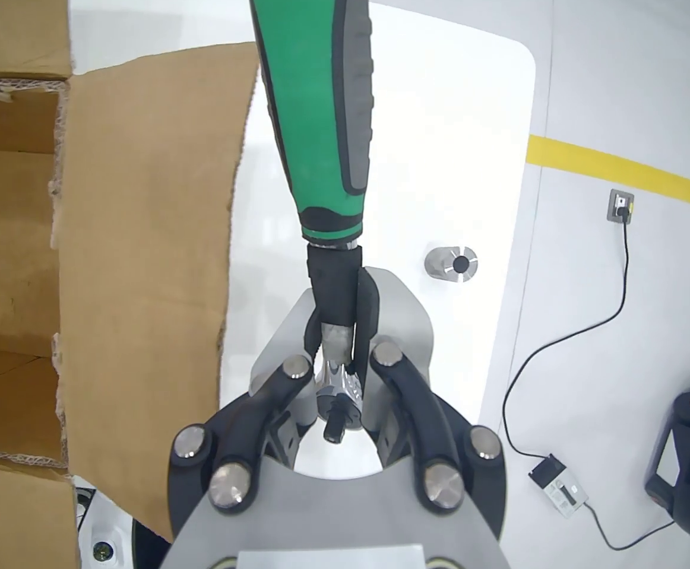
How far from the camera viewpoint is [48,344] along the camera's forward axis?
29.0 cm

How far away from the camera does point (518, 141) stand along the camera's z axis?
0.337 m

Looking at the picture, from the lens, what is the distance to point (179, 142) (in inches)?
5.67

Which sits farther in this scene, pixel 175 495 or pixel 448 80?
pixel 448 80

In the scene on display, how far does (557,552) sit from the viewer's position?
1.165 m

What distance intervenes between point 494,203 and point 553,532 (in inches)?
62.44

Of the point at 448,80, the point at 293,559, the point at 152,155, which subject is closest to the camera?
the point at 293,559

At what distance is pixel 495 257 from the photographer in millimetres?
353

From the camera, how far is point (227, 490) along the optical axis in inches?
2.22

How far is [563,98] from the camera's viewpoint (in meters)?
0.947

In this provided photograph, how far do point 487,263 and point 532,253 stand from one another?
75.0 cm

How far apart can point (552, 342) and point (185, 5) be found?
1285 mm

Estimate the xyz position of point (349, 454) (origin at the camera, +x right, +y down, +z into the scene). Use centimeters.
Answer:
(0.3, 21.8, 36.0)

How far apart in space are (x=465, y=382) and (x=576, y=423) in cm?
112.4

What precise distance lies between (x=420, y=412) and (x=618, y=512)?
6.496 ft

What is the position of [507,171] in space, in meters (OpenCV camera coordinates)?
(0.199, -0.135, 0.340)

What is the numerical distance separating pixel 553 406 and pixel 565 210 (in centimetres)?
72.9

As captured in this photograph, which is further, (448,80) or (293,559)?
(448,80)

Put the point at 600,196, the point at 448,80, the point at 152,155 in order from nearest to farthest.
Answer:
the point at 152,155 < the point at 448,80 < the point at 600,196

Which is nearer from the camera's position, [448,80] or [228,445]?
[228,445]

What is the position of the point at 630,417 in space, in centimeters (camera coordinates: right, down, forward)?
(121.9, 57.5, 112.9)

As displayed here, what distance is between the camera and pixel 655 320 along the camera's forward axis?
1093 mm

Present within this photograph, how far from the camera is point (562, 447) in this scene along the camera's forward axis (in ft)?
3.546
